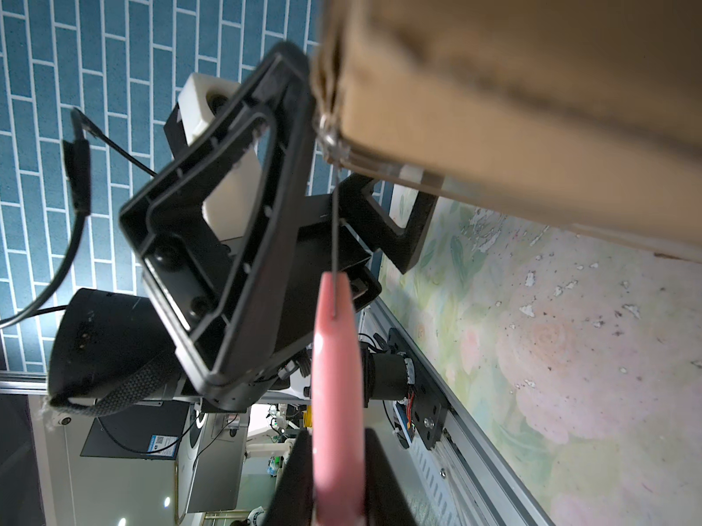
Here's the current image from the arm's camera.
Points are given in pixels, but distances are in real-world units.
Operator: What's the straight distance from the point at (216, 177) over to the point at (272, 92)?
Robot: about 0.030 m
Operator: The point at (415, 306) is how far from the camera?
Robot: about 0.470 m
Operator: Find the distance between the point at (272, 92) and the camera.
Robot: about 0.065 m
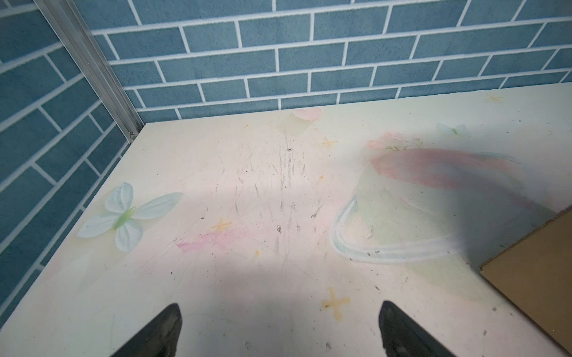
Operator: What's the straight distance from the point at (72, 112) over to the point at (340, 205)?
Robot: about 0.440 m
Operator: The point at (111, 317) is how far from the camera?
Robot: about 0.176 m
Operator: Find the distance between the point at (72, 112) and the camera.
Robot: about 0.327 m
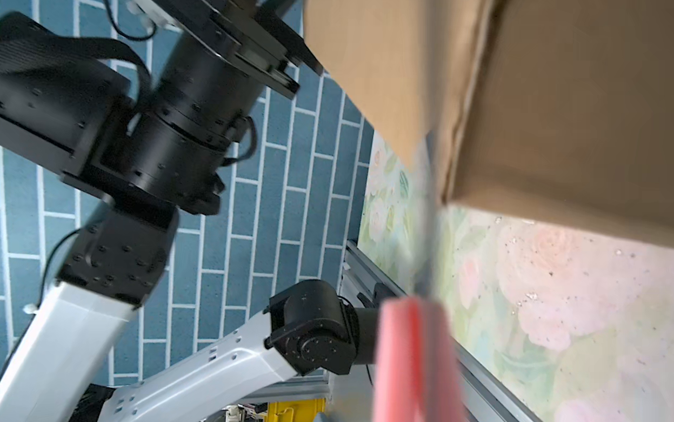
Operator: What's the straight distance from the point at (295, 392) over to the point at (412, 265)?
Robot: about 0.444 m
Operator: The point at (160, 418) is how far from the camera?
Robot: about 0.362 m
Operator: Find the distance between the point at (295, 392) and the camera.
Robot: about 0.731 m
